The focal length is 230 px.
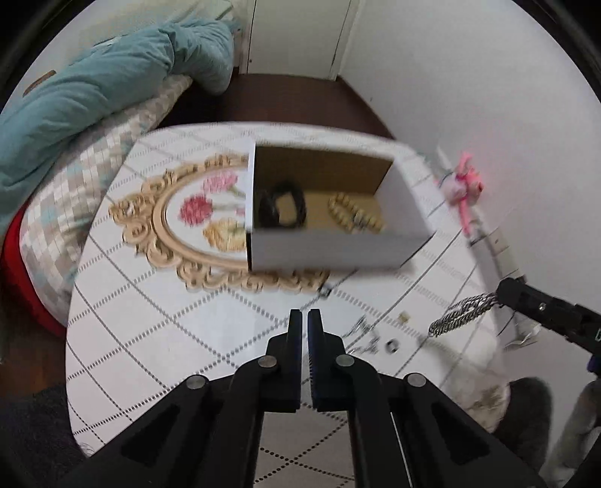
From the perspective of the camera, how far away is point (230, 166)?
11.67 inches

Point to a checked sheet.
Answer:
(75, 195)

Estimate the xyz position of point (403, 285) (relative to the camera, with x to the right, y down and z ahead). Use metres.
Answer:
(0.118, 0.036, 0.251)

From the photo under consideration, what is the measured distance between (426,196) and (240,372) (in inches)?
15.34

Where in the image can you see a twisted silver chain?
(462, 314)

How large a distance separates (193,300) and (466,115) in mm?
1084

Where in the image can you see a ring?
[393,346]

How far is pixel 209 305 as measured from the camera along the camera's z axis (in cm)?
20.1

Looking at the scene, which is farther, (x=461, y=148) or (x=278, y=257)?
(x=461, y=148)

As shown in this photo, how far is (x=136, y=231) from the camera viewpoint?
221 mm

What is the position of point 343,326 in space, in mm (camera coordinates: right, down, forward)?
(40, 70, 215)

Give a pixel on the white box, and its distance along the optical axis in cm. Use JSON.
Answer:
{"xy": [331, 248], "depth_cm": 20.2}

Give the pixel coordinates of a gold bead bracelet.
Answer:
(353,212)

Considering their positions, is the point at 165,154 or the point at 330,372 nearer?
the point at 330,372

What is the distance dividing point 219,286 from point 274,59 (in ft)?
7.304

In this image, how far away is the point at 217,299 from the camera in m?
0.206

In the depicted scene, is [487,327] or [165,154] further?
[165,154]

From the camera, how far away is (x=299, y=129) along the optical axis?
37.3cm

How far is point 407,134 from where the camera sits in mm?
1057

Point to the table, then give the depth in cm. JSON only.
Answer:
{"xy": [158, 338], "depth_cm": 17.4}

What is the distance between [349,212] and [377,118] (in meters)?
1.419

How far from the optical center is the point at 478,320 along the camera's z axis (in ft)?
0.805

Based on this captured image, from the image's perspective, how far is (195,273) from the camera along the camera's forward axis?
0.700 feet
